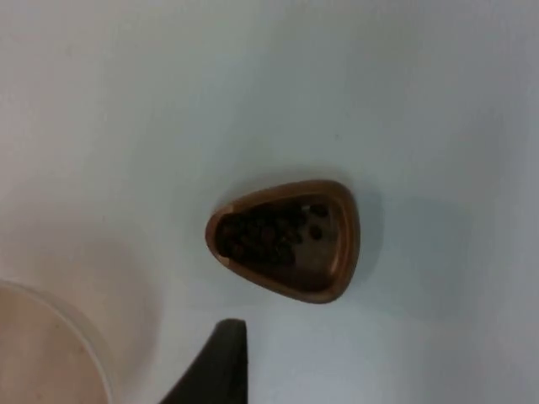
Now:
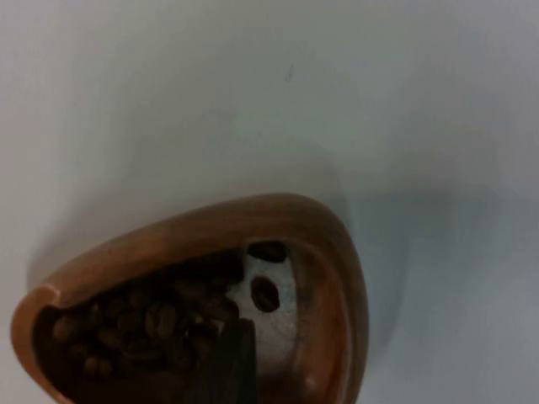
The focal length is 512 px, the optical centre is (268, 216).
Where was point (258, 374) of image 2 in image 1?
[308, 272]
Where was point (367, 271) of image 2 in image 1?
[366, 227]
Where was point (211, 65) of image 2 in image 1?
[303, 126]
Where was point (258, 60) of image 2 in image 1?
[323, 126]
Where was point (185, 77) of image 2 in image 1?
[291, 130]
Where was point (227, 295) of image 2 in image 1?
[297, 231]
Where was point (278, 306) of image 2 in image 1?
[321, 238]
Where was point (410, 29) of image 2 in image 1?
[391, 118]
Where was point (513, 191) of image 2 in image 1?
[439, 195]
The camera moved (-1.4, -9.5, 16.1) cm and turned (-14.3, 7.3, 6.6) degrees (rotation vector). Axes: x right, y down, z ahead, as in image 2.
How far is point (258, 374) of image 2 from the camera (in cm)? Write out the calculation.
Match in image 1: (308, 272)
Lens distortion: small
With the camera's turn undone = (308, 272) rotated by (14.3, -7.3, -6.6) degrees = (241, 142)
Shift in y = 142 - 374 = -232 px
Pixels from centre = 142 - 216 = -74 px
Depth = (focal length * move down - pixels from centre * move ahead) / shift = (512 * (-9.5) - (-74) * 16.1) / (-232) = (-4864 - (-1191.4)) / (-232) = -3672.6 / (-232) = 15.8 cm
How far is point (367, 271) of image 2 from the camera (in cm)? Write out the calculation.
Match in image 1: (366, 227)
Lens distortion: small
With the camera's turn undone = (366, 227) rotated by (14.3, -7.3, -6.6) degrees = (294, 90)
Shift in y = 90 - 271 = -181 px
Pixels from centre = 90 - 216 = -126 px
Depth = (focal length * move down - pixels from centre * move ahead) / shift = (512 * (-9.5) - (-126) * 16.1) / (-181) = (-4864 - (-2028.6)) / (-181) = -2835.4 / (-181) = 15.7 cm
